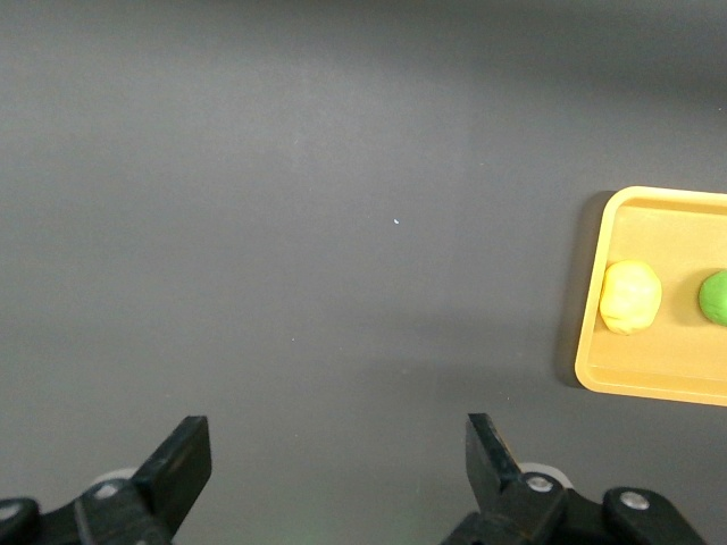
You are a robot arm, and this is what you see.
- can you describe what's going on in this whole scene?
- a robot gripper is over a mostly bare grey surface, with its two black jaws showing at the bottom. off to the right, a yellow tray runs out of the frame, holding a lumpy yellow object and a round green one that's partly cut off.
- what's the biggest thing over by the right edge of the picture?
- it's a shallow yellow tray with rounded corners.
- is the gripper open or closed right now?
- open, jaws well apart
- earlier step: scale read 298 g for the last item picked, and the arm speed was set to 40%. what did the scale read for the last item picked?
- the scale read 298 g.
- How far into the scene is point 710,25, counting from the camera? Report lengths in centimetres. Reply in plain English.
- Measured from the camera, point 710,25 is 51.0 cm away.
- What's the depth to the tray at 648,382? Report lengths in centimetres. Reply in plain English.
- From the viewpoint of this photo, the tray at 648,382 is 56.8 cm away.
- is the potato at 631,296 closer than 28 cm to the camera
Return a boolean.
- False
